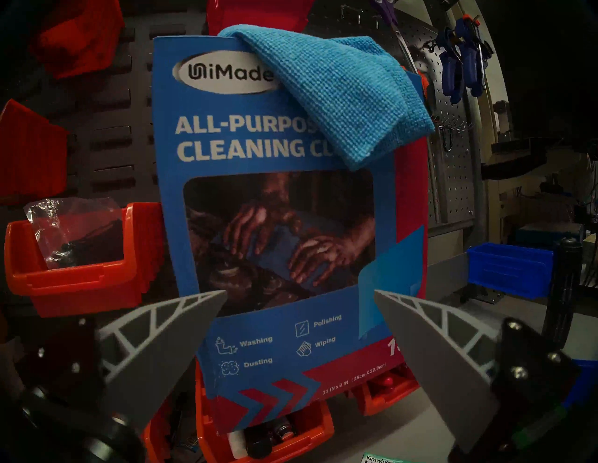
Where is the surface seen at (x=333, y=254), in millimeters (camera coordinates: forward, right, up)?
(144, 23, -14)

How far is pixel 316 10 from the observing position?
0.328 m

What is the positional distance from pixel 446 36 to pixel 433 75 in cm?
9.3

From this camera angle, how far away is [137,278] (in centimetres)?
14.7

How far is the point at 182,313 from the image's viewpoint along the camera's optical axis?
77 millimetres

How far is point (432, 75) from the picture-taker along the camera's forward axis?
0.445 m

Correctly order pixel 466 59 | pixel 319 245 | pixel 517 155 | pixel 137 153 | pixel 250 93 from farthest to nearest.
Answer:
pixel 517 155 > pixel 466 59 > pixel 137 153 > pixel 319 245 > pixel 250 93

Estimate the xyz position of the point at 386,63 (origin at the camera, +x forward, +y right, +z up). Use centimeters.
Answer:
(13.5, 5.9, 11.2)

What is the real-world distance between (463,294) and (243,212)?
66.4 centimetres

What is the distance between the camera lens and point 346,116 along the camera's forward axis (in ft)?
0.380

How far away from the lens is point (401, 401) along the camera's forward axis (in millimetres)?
299

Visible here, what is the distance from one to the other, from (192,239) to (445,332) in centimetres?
11.3

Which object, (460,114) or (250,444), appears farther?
(460,114)

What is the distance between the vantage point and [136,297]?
0.147m

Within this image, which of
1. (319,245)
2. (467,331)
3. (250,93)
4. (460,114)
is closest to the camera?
(467,331)

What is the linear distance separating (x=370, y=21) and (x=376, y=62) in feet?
1.325

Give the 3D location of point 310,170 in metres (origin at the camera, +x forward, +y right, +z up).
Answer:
(0.130, 0.007, 0.036)

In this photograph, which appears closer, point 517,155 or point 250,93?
point 250,93

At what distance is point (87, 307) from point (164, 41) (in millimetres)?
172

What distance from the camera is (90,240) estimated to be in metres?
0.166

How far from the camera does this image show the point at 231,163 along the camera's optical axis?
4.45 inches

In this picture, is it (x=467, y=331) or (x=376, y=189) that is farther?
(x=376, y=189)

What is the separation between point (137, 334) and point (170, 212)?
5.9 cm
